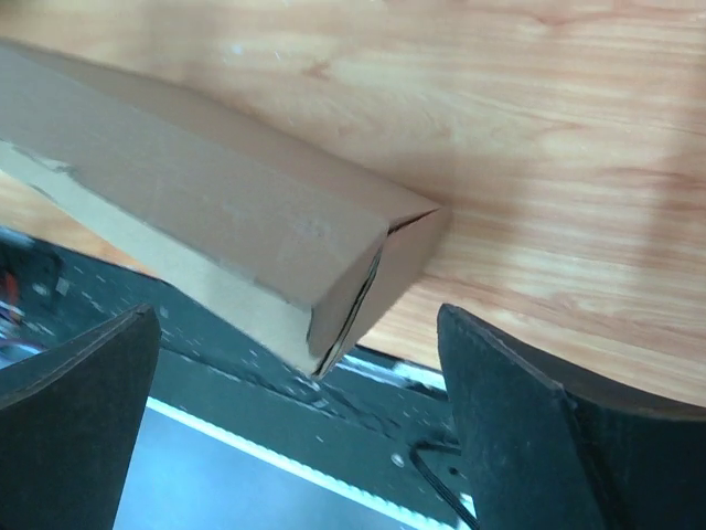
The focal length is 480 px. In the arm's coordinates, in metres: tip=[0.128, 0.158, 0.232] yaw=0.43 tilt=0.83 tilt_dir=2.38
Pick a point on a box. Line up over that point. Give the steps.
Box: at (280, 234)
Going straight down, the gripper lands at: (278, 319)
Error right in the picture ≈ -0.006 m
Error up in the picture ≈ 0.025 m
Picture right, in the arm's axes = (cos(yaw), sin(yaw)) = (cos(0.43), sin(0.43)) = (0.909, 0.417)
Picture up, in the arm's axes = (-sin(yaw), cos(yaw)) = (-0.417, 0.909)
Move = error right × picture right + error up × picture up = -0.006 × (0.909, 0.417) + 0.025 × (-0.417, 0.909) = (-0.016, 0.020) m
Goal = tip + move = (0.128, 0.158) + (-0.016, 0.020) = (0.112, 0.178) m
Length of the move = √((-0.016)² + 0.020²) = 0.026 m
Already lined up (within 0.02 m)? 0.026 ≥ 0.02, so no
